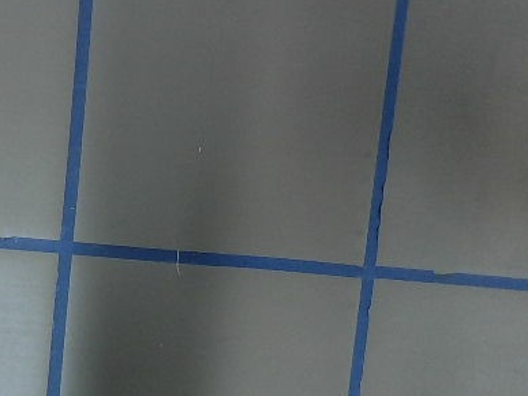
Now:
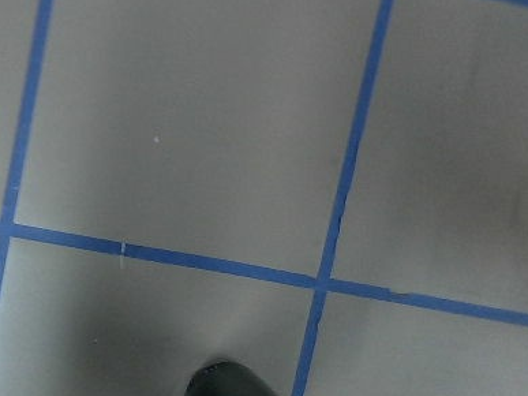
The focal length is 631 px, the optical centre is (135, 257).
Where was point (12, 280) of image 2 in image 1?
[77, 296]
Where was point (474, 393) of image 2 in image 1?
[523, 363]
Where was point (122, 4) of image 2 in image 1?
[157, 27]
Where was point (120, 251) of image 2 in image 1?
[176, 259]
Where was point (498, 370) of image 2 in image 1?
out of view
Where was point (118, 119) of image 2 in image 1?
[162, 135]
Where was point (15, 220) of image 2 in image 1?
[75, 239]
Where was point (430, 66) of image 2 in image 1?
[451, 56]
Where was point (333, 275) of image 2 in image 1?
[379, 262]
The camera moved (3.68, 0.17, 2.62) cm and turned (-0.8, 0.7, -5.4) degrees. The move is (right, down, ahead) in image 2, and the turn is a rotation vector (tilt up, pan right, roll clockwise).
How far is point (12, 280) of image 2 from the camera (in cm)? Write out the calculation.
Same point in image 1: (77, 296)
Lens distortion: small
With the camera's turn undone = (77, 296) rotated by (0.8, -0.7, 5.4) degrees = (66, 281)
Parallax in x = 66 - 12 = 54 px
Pixels from centre = 66 - 135 = -69 px
Depth = (focal length × move right - pixels from centre × move ahead) / parallax = (631 × 3.68 - (-69) × 2.62) / 54 = (2322.08 - (-180.78)) / 54 = 2502.86 / 54 = 46.3 cm
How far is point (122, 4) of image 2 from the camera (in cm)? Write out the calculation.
Same point in image 1: (157, 27)
Lens distortion: small
With the camera's turn undone = (157, 27) rotated by (0.8, -0.7, 5.4) degrees = (171, 20)
Parallax in x = 171 - 122 = 49 px
Pixels from centre = 171 - 135 = 36 px
Depth = (focal length × move right - pixels from centre × move ahead) / parallax = (631 × 3.68 - 36 × 2.62) / 49 = (2322.08 - 94.32) / 49 = 2227.76 / 49 = 45.5 cm
